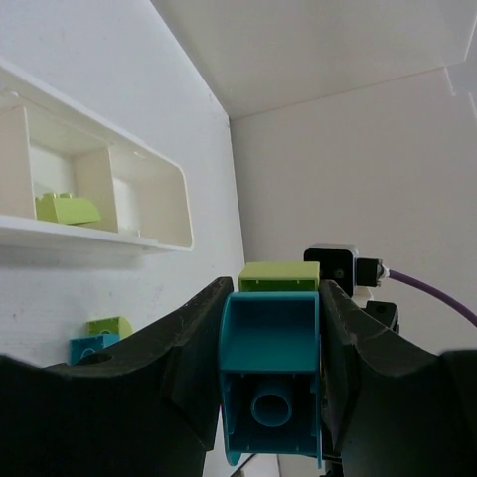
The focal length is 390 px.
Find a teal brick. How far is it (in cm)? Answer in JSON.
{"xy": [270, 343], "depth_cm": 12.0}
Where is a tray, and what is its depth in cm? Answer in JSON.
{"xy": [165, 204], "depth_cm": 43.0}
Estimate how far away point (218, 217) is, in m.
0.70
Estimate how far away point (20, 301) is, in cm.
26.8
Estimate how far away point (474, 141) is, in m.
0.81
